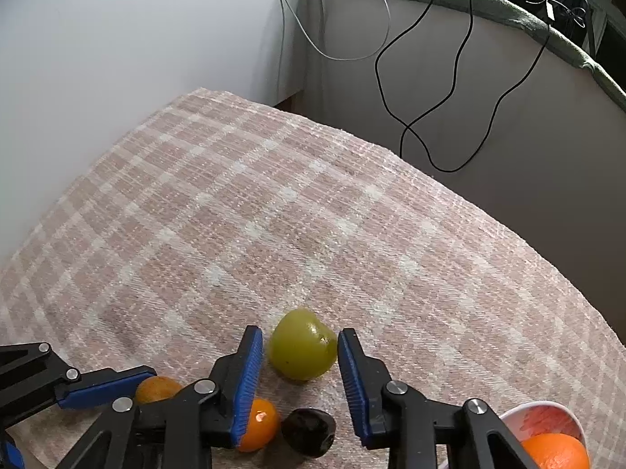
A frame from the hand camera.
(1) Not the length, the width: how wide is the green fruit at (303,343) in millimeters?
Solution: About 33 mm across.
